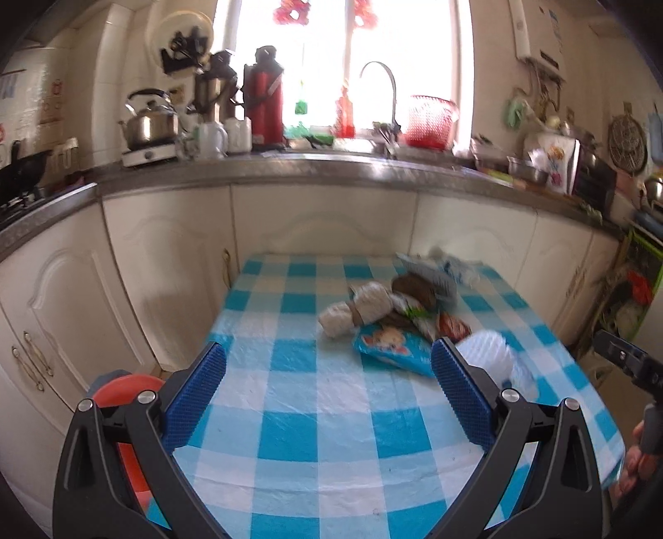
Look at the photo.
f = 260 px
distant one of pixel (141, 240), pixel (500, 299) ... pixel (141, 240)
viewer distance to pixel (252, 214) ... 0.523 m
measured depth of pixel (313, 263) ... 0.533 m
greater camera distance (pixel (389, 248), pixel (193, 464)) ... pixel (389, 248)
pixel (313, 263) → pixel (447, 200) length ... 0.334 m
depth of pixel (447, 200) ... 0.517 m
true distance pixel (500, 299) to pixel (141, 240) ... 0.864 m
